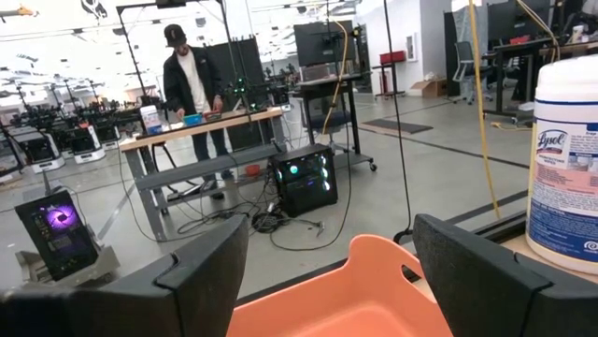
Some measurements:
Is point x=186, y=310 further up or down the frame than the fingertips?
Down.
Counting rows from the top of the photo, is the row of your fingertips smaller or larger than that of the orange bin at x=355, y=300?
Smaller.
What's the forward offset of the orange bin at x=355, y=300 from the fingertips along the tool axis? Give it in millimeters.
About 160 mm.
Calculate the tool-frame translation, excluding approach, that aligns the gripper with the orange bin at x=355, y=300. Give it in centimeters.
5 cm right; 18 cm down.
